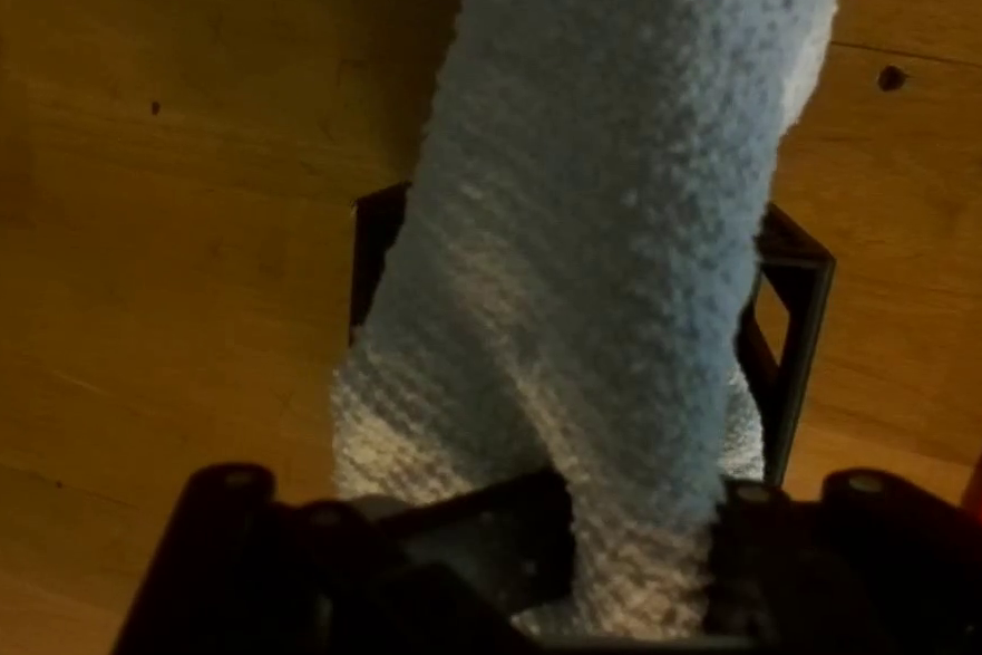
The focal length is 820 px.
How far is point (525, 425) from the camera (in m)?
0.138
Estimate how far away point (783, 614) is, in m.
0.093
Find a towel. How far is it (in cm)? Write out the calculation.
Location: (544, 353)
Endpoints: (399, 238), (747, 296)
Apparent size = sqrt((747 - 399)^2 + (296 - 238)^2) = 353 px
Actual size ≈ 5.9 cm
Depth = focal length * actual size / apparent size = 820 * 5.9 / 353 = 13.7 cm
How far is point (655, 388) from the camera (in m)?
0.122
